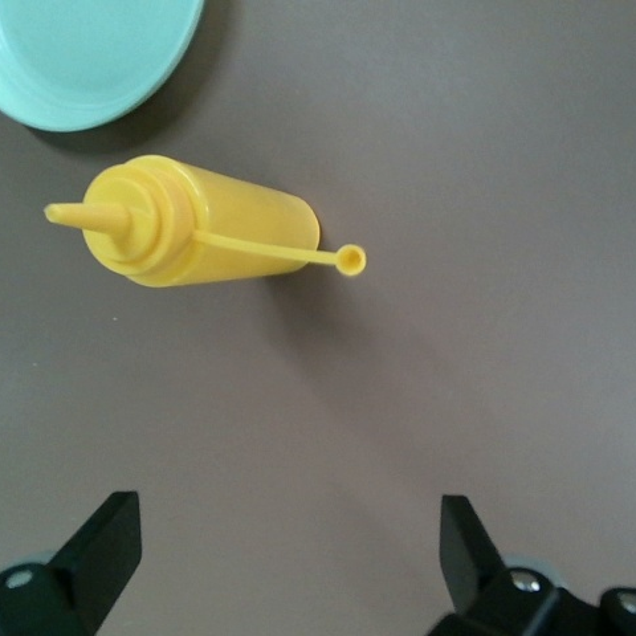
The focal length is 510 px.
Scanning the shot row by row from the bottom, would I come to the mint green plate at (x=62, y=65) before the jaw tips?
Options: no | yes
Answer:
no
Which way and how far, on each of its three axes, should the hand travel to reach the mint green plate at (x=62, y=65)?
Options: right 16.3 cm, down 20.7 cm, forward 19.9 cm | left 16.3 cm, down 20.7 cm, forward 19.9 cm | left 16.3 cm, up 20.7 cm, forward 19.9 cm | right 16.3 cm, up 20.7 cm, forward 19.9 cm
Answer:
left 16.3 cm, up 20.7 cm, forward 19.9 cm
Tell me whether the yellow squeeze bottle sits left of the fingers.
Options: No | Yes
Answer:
Yes
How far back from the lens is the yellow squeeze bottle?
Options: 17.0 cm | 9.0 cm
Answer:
17.0 cm
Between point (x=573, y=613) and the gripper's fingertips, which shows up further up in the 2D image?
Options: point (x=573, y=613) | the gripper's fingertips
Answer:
the gripper's fingertips
